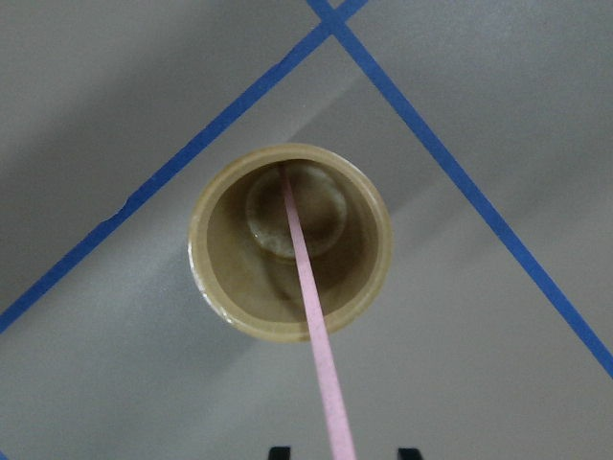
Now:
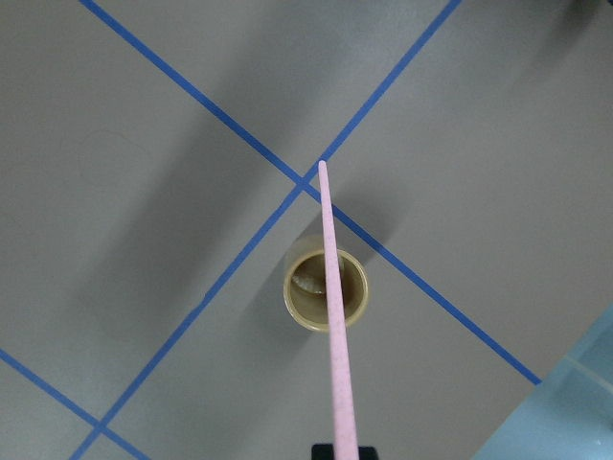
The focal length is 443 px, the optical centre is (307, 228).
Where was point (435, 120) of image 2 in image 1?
out of view
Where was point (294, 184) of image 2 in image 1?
[318, 21]
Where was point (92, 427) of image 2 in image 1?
out of view
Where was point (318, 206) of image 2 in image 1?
[353, 71]
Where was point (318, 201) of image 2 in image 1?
[354, 59]
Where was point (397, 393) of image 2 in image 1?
[434, 426]
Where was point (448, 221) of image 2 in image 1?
[588, 138]
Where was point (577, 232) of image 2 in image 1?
out of view
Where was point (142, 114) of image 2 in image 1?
out of view
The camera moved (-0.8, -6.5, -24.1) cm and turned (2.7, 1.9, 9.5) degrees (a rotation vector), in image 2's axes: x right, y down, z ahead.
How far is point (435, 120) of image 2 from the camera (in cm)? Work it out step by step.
In image 1: out of view, so can't triangulate
Depth by eye ~ 52.5 cm
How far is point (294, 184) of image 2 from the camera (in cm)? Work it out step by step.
In image 1: (318, 21)
Lens distortion: small
Corrected for the turn = (318, 21) rotated by (-2.7, -1.9, -9.5) degrees = (271, 48)
Parallax in y = 48 - 184 = -136 px
Pixels from centre = 48 - 228 = -180 px
Depth = (focal length * move down - pixels from centre * move ahead) / parallax = (443 * (-6.5) - (-180) * (-24.1)) / (-136) = (-2879.5 - 4338) / (-136) = -7217.5 / (-136) = 53.1 cm
